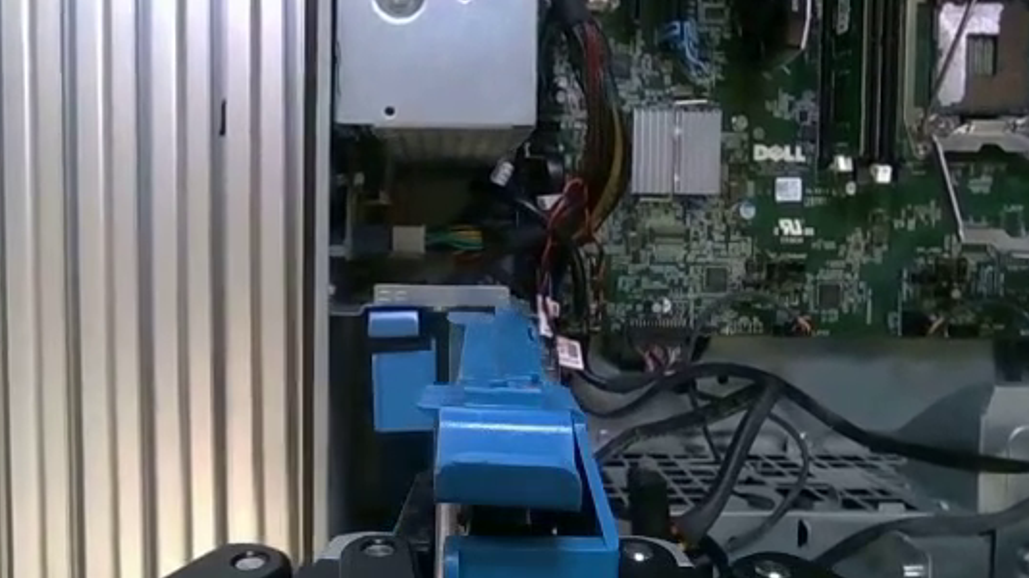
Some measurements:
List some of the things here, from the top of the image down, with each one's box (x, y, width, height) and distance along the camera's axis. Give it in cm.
- black cable: [572, 349, 89, 69]; 38.1 cm
- black cable: [582, 364, 123, 64]; 39.4 cm
- black cable: [595, 383, 168, 81]; 39.0 cm
- black cable: [723, 414, 88, 139]; 31.0 cm

